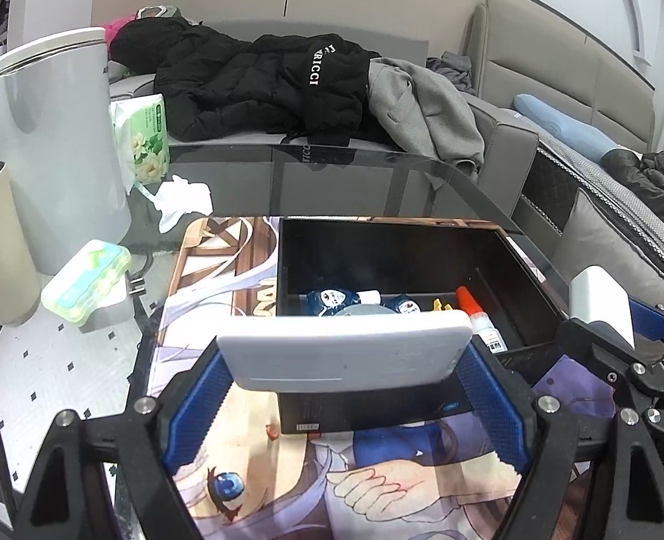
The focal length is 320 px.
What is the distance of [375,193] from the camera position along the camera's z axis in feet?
1.401

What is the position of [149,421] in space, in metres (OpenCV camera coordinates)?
(-0.045, 0.037, 0.062)

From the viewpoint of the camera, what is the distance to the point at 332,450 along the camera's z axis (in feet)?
0.540

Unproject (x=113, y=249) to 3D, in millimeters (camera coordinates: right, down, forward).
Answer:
(-181, -14, 216)

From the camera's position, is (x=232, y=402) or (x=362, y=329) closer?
(x=362, y=329)

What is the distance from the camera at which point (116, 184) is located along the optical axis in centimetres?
27.8

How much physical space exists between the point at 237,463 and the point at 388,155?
1.807ft

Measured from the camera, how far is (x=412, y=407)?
0.162 meters

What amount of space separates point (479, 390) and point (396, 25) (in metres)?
1.547

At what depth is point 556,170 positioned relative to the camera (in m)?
0.815

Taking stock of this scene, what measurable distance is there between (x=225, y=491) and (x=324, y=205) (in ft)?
1.061

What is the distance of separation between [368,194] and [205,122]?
54.7cm

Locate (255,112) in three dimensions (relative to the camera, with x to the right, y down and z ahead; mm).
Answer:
(-203, -403, 733)

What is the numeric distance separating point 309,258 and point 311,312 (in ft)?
0.129

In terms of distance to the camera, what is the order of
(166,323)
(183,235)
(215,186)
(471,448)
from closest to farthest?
(471,448)
(166,323)
(183,235)
(215,186)

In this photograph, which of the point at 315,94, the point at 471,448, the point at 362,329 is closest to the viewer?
the point at 362,329

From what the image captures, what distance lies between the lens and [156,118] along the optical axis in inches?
12.92

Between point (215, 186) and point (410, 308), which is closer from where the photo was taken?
point (410, 308)

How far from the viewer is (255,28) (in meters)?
1.014

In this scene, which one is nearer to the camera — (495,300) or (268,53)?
(495,300)

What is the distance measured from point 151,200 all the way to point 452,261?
350 mm

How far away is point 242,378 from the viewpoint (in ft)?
0.340

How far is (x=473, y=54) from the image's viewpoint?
1.112m
